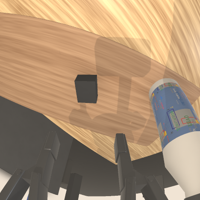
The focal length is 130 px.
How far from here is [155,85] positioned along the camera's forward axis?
214 millimetres

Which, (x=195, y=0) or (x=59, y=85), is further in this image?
(x=59, y=85)

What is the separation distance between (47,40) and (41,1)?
0.069 m

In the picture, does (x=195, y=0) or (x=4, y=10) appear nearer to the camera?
(x=195, y=0)

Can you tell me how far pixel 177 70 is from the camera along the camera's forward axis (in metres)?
0.199

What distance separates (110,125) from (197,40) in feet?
0.840

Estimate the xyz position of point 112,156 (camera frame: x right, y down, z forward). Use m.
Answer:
(0.044, 0.189, 0.407)

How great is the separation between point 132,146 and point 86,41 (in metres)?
0.305

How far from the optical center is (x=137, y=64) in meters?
0.202

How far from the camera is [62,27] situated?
0.173 metres

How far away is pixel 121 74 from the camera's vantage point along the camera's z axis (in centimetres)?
21.7

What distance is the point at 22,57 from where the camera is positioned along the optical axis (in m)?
0.209

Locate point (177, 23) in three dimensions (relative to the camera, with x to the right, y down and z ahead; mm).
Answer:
(120, -116, 149)

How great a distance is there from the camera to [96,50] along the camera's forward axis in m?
0.194

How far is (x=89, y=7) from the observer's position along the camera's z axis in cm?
15.3

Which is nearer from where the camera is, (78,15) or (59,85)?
(78,15)

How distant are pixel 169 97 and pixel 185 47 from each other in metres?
0.092
